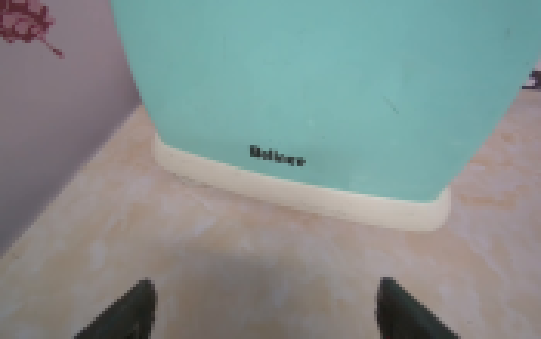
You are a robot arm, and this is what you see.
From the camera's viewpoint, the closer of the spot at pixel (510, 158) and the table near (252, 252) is the table near (252, 252).
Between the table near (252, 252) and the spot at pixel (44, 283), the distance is 0.16 m.
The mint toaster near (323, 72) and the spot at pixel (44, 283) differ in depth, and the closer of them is the mint toaster near (323, 72).
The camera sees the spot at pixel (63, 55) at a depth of 0.25 m.
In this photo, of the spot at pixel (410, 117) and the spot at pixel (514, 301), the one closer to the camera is the spot at pixel (410, 117).
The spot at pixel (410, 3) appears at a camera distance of 0.09 m.
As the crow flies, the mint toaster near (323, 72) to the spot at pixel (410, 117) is 0.05 m.
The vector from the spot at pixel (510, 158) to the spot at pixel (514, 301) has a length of 0.16 m.
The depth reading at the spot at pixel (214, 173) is 0.21 m.
